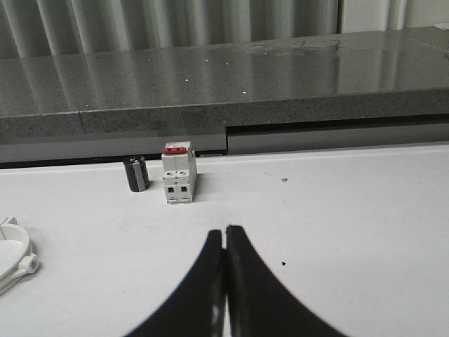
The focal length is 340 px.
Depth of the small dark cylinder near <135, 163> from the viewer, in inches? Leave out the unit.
19
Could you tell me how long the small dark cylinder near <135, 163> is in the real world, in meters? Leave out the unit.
0.05
